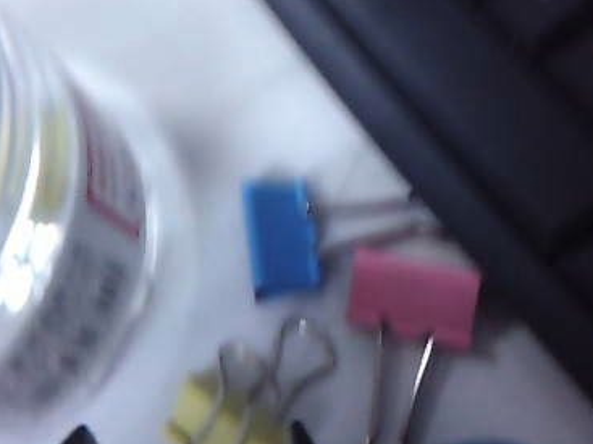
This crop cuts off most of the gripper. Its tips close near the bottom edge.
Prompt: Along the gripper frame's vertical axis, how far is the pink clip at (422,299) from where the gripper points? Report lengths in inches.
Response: 0.9 down

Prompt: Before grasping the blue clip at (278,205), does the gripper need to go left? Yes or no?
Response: no

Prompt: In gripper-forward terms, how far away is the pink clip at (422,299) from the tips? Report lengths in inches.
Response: 1.9

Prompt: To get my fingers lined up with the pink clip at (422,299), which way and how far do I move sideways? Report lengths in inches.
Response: 1.6 to the right

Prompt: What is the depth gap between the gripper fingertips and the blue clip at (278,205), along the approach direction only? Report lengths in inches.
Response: 2.8

